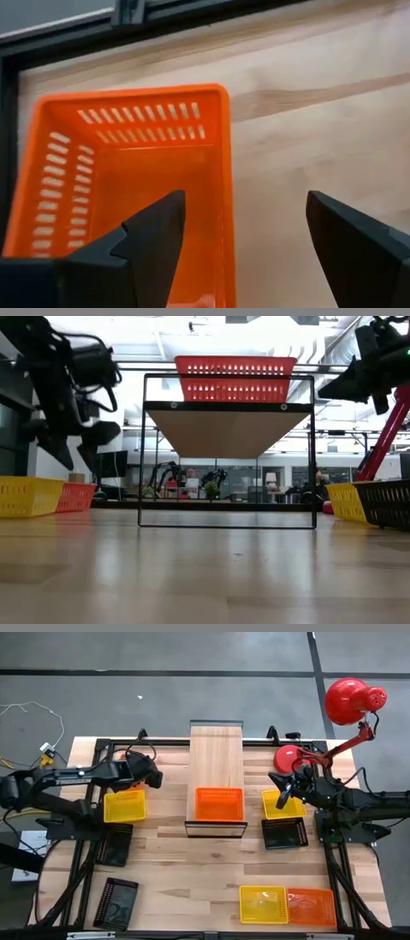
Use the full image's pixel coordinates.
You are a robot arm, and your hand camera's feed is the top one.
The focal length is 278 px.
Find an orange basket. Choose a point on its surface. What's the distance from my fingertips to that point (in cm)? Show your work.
Where the fingertips would meet: pixel (251, 205), depth ≈ 11.0 cm
Orange basket: pixel (125, 185), depth ≈ 19.9 cm
Forward = object depth - fingertip depth = 19.9 - 11.0 = 8.9 cm
Right of the fingertips ≈ -8.2 cm
Down from the fingertips ≈ 0.2 cm
Total distance = sqrt(forward^2 + right^2 + down^2) = sqrt(8.9^2 + (-8.2)^2 + 0.2^2) = 12.1 cm
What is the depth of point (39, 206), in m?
0.153
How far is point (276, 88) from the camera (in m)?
0.215
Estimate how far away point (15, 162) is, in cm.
21.1
